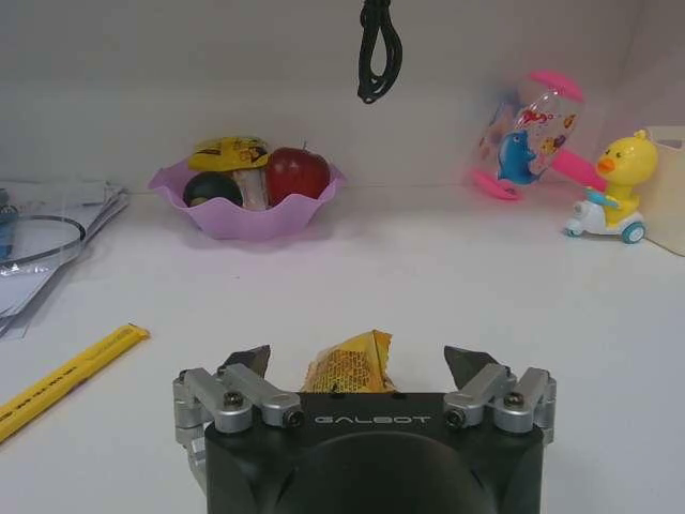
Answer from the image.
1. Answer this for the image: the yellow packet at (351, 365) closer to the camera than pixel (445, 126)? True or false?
True
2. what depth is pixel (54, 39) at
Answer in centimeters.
47.9 cm
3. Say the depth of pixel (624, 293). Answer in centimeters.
39.1 cm
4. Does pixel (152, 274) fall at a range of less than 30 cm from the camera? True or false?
False
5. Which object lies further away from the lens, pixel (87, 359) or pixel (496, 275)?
Pixel (496, 275)
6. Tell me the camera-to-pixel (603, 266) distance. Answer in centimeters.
43.9 cm
